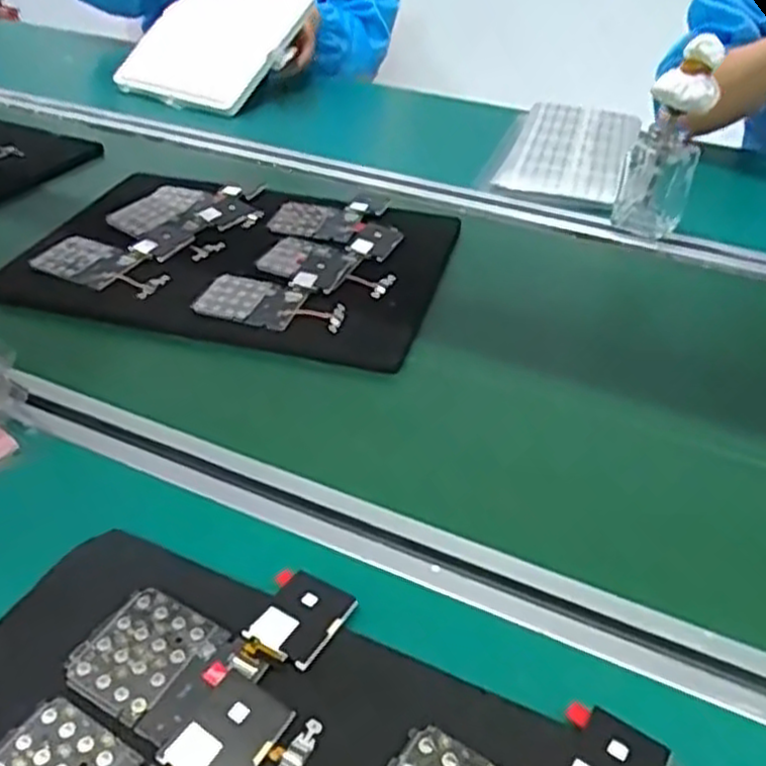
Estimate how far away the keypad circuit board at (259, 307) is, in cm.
58.9
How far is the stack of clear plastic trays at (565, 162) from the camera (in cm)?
87.4
